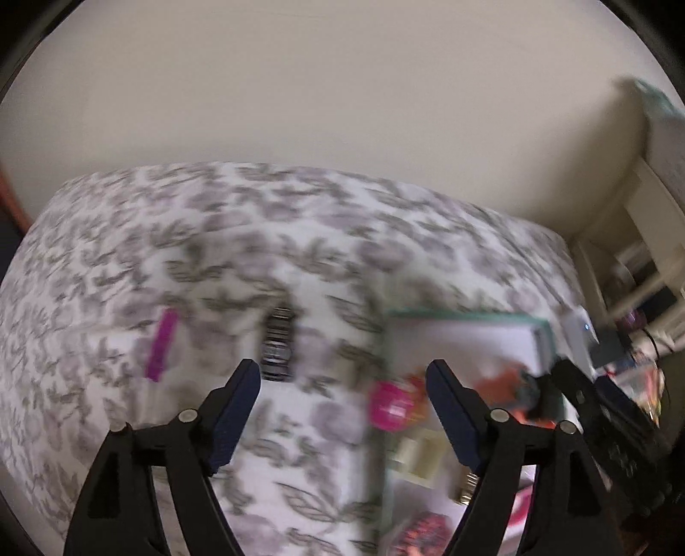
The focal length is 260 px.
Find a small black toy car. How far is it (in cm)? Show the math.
Position in the image: (278, 347)
Endpoints: (261, 340), (293, 342)
Size in the image = sqrt((293 - 261)^2 + (342 - 340)^2) = 32 px
Real size ≈ 2.9 cm
Distance from the camera = focal length * real size / size in the image = 260 * 2.9 / 32 = 23.6 cm
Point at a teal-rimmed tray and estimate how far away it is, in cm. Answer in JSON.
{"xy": [463, 319], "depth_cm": 25.7}
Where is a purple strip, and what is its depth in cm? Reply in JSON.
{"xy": [162, 344], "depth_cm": 22.1}
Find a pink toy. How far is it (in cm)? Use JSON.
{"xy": [392, 404], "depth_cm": 16.5}
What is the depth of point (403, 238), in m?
0.33
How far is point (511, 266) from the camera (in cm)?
33.0
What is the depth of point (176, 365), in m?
0.22
